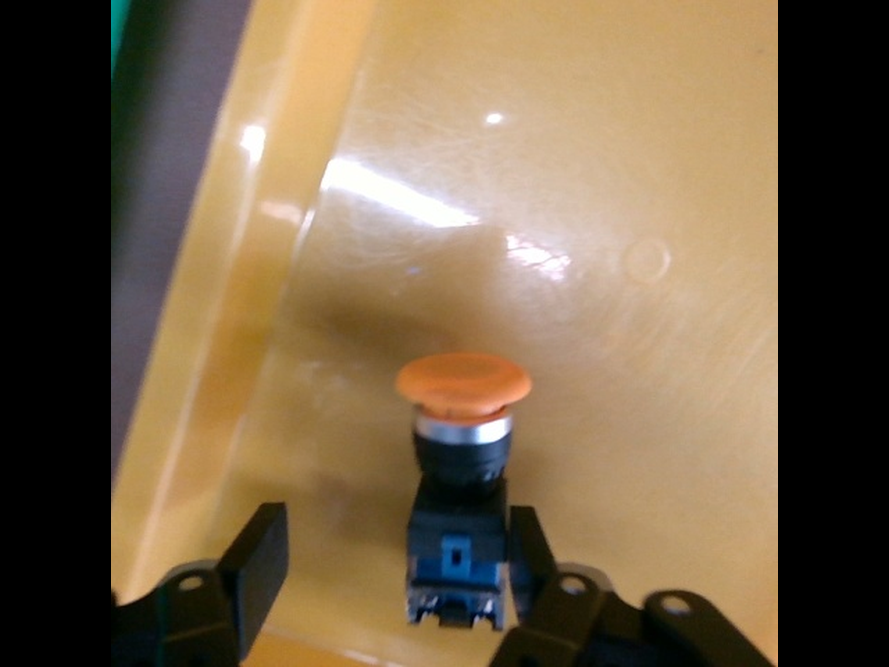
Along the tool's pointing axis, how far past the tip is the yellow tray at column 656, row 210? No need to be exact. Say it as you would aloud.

two centimetres

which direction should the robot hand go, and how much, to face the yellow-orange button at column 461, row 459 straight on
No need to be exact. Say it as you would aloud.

right by two centimetres, up by three centimetres

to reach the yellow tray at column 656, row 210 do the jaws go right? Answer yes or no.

yes

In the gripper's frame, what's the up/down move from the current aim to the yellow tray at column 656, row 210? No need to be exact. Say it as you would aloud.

up by ten centimetres

